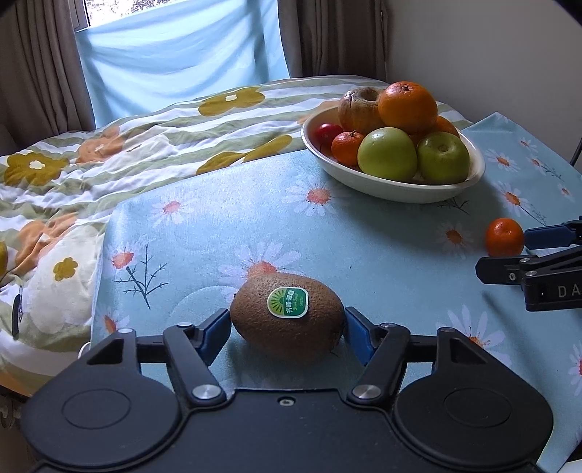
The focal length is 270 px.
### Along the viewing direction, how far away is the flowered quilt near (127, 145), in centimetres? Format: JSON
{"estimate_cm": 81.5}

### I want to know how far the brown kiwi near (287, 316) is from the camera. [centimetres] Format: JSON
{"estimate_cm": 12.4}

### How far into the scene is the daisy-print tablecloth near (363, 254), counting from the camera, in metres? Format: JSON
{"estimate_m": 0.194}

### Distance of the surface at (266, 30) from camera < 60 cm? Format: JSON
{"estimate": false}

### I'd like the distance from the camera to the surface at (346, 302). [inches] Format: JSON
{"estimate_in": 6.7}

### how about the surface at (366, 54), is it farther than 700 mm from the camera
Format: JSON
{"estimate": true}

